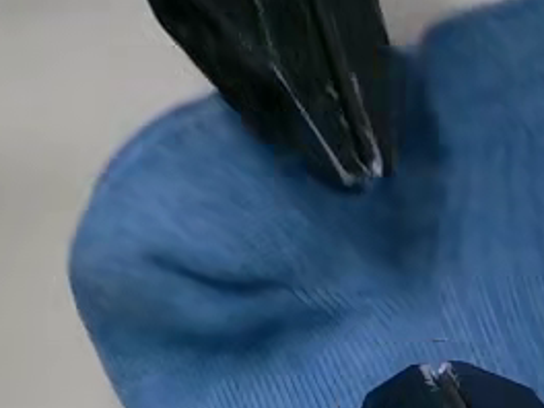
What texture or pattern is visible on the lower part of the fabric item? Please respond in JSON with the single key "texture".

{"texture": "ribbed, with fine parallel lines"}

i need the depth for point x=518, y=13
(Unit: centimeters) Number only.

14.1

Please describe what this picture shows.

The picture shows a close-up of a blue, knitted-looking fabric item on a pale surface, with the dark, scuffed fingers of a gripper visible at the top and bottom edges.

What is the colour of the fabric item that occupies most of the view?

Blue

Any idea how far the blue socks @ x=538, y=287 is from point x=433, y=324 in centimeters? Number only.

1.7

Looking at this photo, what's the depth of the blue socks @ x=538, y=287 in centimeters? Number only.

11.6

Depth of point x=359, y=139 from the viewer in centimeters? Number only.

11.1

